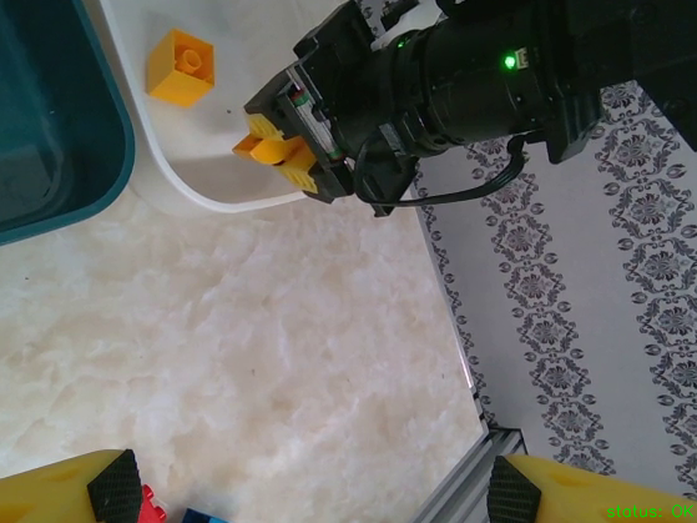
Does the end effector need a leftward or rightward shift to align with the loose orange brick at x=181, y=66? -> left
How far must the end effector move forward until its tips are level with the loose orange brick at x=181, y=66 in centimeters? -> 29.4cm
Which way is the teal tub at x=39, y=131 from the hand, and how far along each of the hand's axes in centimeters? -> left by 16.8cm, then up by 3.3cm, then forward by 24.0cm
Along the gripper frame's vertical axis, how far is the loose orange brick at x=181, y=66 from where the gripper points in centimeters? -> up by 6.7cm
